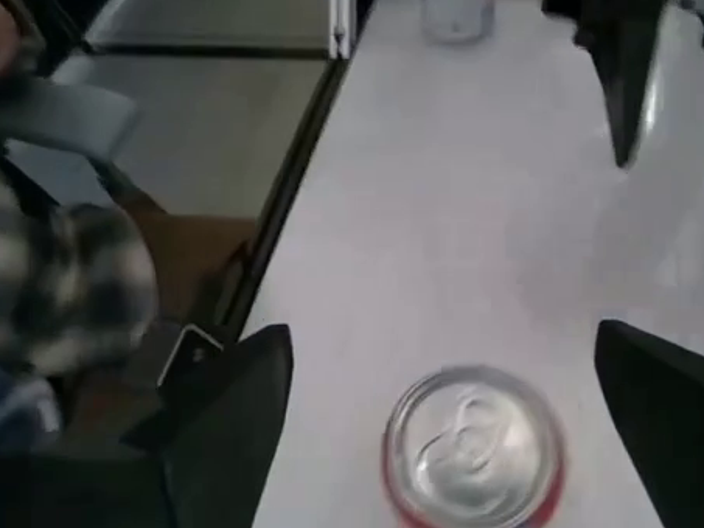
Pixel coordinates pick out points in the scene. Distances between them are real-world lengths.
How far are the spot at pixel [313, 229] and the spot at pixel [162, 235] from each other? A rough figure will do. 120 millimeters
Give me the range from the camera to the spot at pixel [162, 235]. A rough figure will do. 399 millimeters
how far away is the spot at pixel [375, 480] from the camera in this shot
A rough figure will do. 273 millimeters
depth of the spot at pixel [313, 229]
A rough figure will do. 369 millimeters
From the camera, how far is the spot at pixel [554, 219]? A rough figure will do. 327 millimeters
